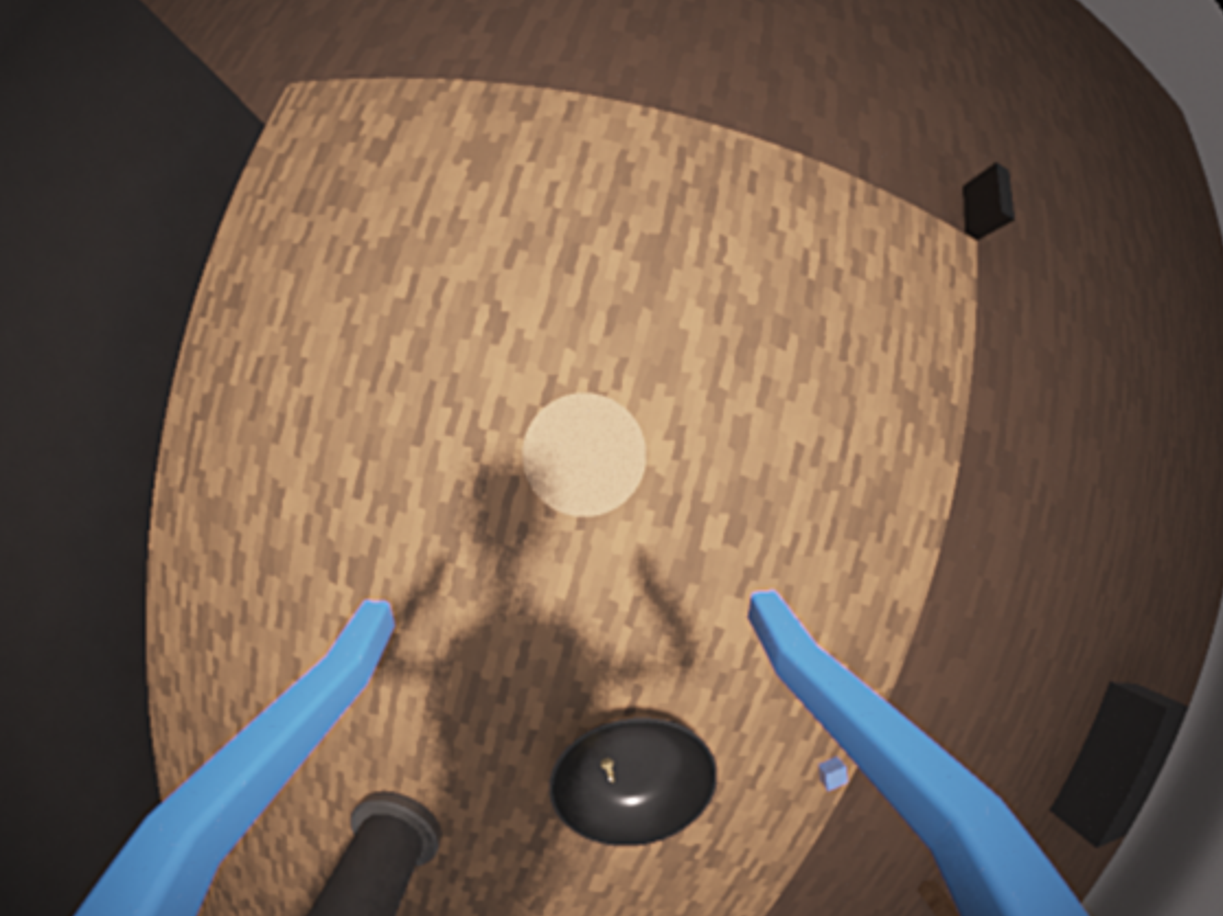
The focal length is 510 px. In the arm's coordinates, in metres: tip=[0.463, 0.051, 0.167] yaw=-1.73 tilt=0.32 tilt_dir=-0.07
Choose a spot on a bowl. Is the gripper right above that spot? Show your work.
Bowl: at (641, 783)
Going straight down, the gripper lands at: (577, 518)
Offset right in the picture ≈ 0.052 m
Offset up in the picture ≈ -0.235 m
Picture right, in the arm's axes = (cos(yaw), sin(yaw)) = (cos(-1.73), sin(-1.73)) = (-0.159, -0.987)
Picture up, in the arm's axes = (-sin(yaw), cos(yaw)) = (0.987, -0.159)
Move = offset right · picture right + offset up · picture up = 0.052 · (-0.159, -0.987) + (-0.235) · (0.987, -0.159) = (-0.240, -0.014) m
New position = tip + move = (0.463, 0.051) + (-0.240, -0.014) = (0.223, 0.037) m
Distance to move = √((-0.240)² + (-0.014)²) = 0.240 m
Lined up (within 0.02 m)? 0.240 ≥ 0.02, so no
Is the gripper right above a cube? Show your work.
Cube: at (831, 772)
Going straight down, the gripper lands at: (577, 518)
Offset right in the picture ≈ 0.227 m
Offset up in the picture ≈ -0.239 m
Picture right, in the arm's axes = (cos(yaw), sin(yaw)) = (cos(-1.73), sin(-1.73)) = (-0.159, -0.987)
Picture up, in the arm's axes = (-sin(yaw), cos(yaw)) = (0.987, -0.159)
Move = offset right · picture right + offset up · picture up = 0.227 · (-0.159, -0.987) + (-0.239) · (0.987, -0.159) = (-0.272, -0.186) m
New position = tip + move = (0.463, 0.051) + (-0.272, -0.186) = (0.191, -0.135) m
Distance to move = √((-0.272)² + (-0.186)²) = 0.330 m
Lined up (within 0.02 m)? 0.330 ≥ 0.02, so no
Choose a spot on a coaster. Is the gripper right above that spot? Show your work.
Coaster: at (584, 454)
Going straight down, the gripper lands at: (577, 518)
Offset right in the picture ≈ 0.006 m
Offset up in the picture ≈ 0.046 m
Picture right, in the arm's axes = (cos(yaw), sin(yaw)) = (cos(-1.73), sin(-1.73)) = (-0.159, -0.987)
Picture up, in the arm's axes = (-sin(yaw), cos(yaw)) = (0.987, -0.159)
Move = offset right · picture right + offset up · picture up = 0.006 · (-0.159, -0.987) + 0.046 · (0.987, -0.159) = (0.044, -0.013) m
New position = tip + move = (0.463, 0.051) + (0.044, -0.013) = (0.507, 0.038) m
Distance to move = √(0.044² + (-0.013)²) = 0.046 m
Lined up (within 0.02 m)? 0.046 ≥ 0.02, so no
